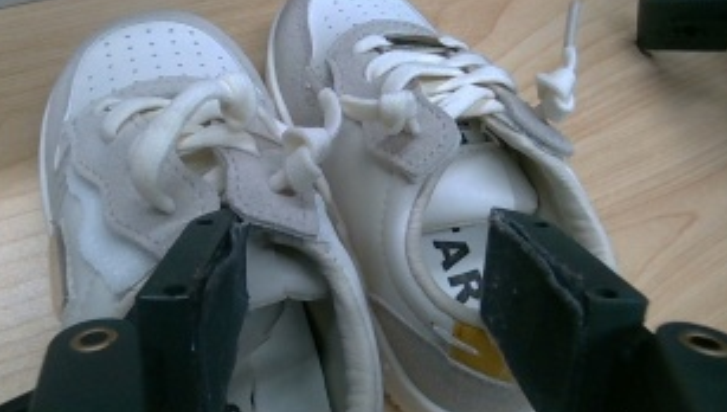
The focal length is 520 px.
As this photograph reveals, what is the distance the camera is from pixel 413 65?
13.9 centimetres

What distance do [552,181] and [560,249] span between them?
56mm

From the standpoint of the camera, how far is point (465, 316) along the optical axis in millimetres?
103

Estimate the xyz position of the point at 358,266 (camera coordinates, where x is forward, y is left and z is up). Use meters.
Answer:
(0.129, 0.001, -0.015)

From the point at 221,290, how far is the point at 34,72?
15.2cm

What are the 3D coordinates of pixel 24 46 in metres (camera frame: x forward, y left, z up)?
(0.178, 0.124, 0.059)

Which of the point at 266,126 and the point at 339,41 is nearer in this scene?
the point at 266,126

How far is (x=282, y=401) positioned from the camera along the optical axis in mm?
126

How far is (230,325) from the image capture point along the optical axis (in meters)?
0.079

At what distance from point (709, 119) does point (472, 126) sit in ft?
0.591

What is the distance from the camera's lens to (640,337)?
7.1 centimetres

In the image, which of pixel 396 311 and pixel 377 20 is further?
pixel 377 20

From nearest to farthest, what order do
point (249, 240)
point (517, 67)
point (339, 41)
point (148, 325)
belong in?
point (148, 325) < point (249, 240) < point (339, 41) < point (517, 67)

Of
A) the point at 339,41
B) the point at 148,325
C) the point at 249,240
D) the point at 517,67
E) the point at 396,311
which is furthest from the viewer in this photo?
the point at 517,67

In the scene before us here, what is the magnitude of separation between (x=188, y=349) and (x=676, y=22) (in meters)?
0.265

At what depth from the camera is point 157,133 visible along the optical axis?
9.0cm

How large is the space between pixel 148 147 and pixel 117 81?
58 mm

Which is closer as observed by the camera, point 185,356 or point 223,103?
point 185,356

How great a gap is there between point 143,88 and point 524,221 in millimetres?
95

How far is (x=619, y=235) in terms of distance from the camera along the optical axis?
0.694 ft

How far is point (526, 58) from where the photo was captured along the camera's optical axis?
0.799 ft

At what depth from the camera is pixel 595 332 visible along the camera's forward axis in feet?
0.233

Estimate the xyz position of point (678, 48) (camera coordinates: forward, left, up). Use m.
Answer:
(0.253, -0.146, 0.073)
